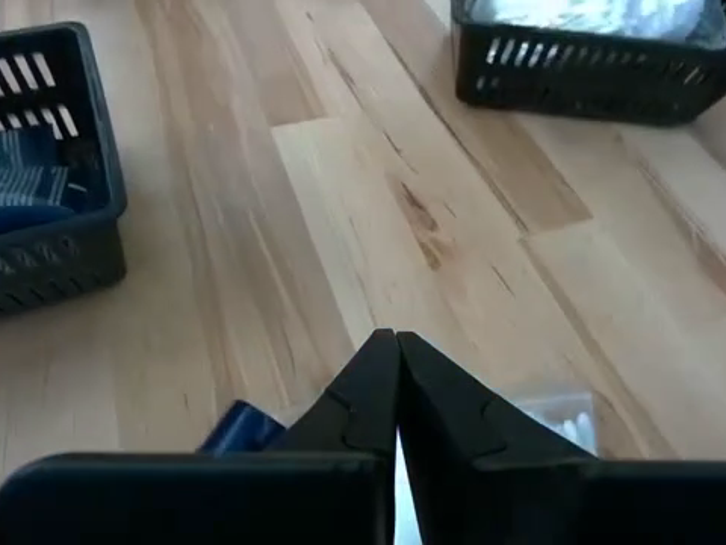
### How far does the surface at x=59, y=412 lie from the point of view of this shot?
I'd say 16.6 cm.

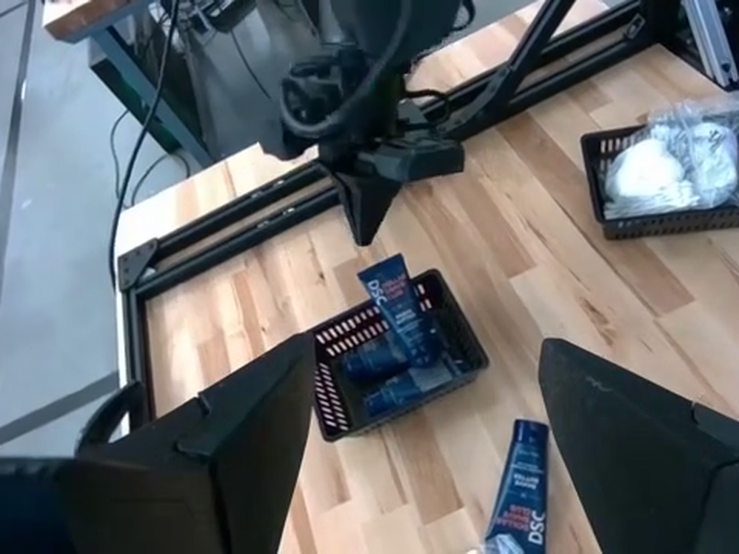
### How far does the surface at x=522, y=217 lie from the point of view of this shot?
I'd say 54.3 cm.

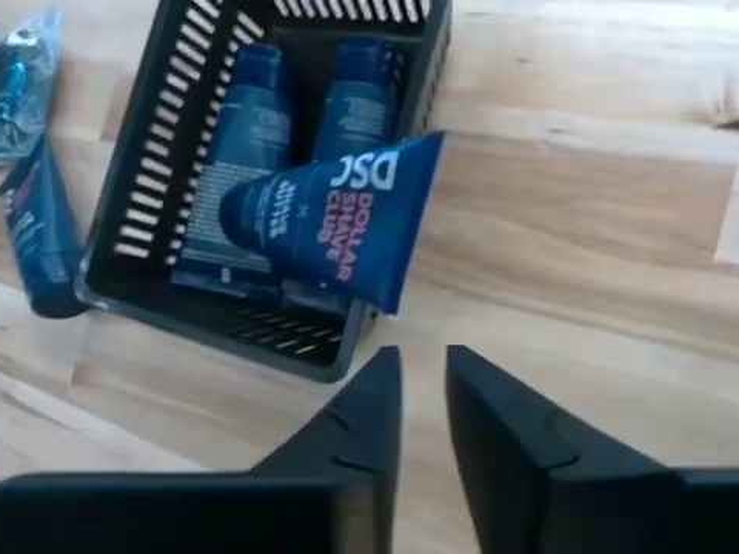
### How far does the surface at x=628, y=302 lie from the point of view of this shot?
I'd say 16.8 cm.

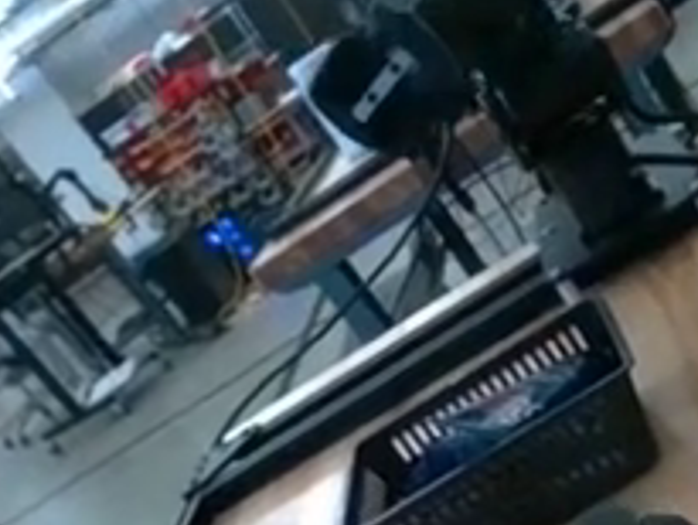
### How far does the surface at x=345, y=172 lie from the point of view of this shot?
I'd say 210.5 cm.

